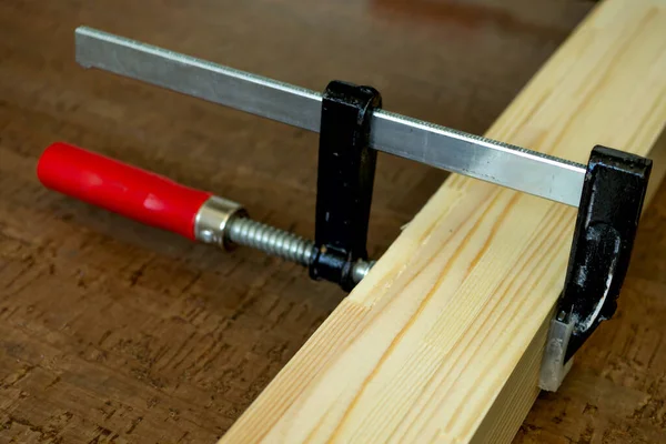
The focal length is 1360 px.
Q1. Compute the real length of the clamp.
A1. 222 mm

Q2. Tell me how wide the threaded screw rod is.
A2. 10 mm

Q3. Does the red plastic handle measure less than 8.8 mm from side to side?
A3. nope

Q4. What's the metal screw thread's width?
A4. 10 mm

Q5. Measure longest side of the red plastic handle.
A5. 69 mm

